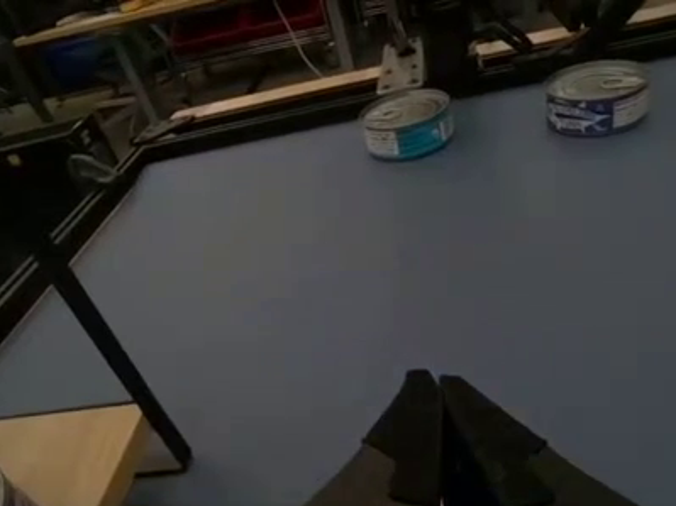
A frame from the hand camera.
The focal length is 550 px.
estimated width of the blue-sided tin near (598, 92): 7.9 cm
viewer distance to the blue-sided tin near (598, 92): 44.1 cm
